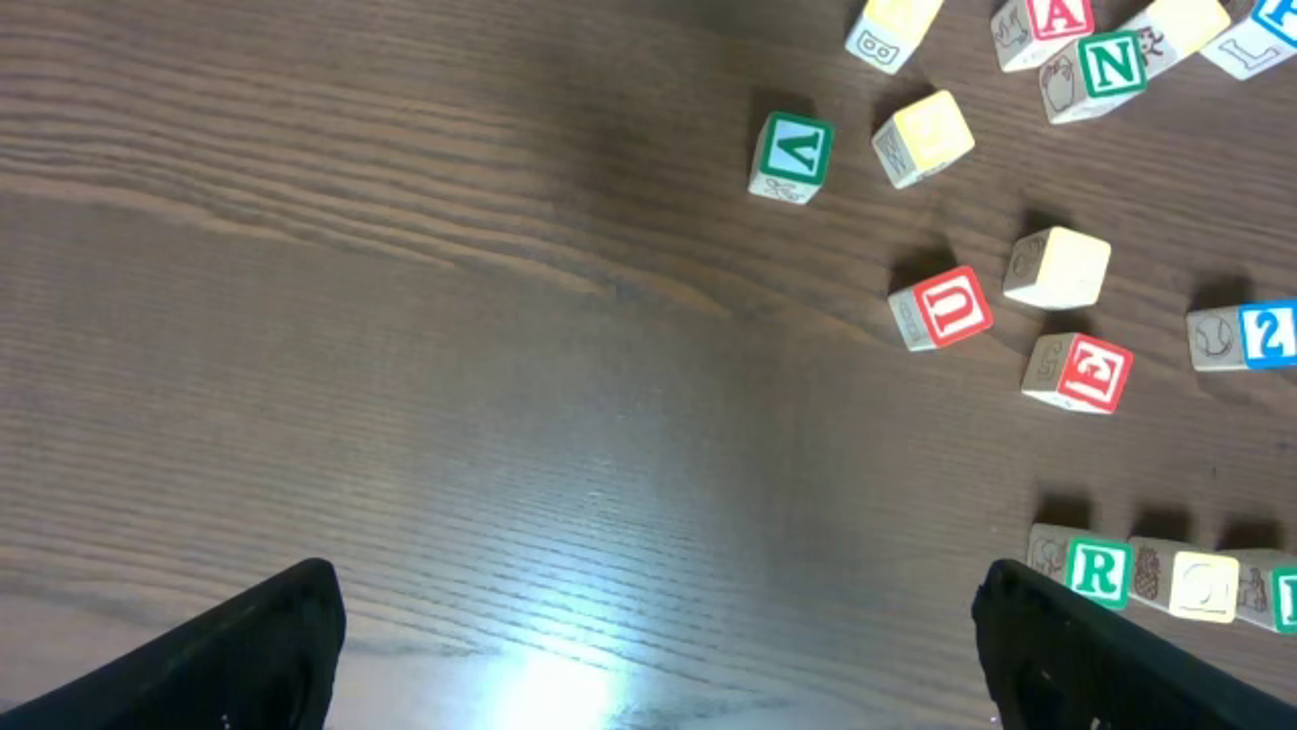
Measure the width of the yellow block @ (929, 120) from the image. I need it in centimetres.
About 2.9 centimetres
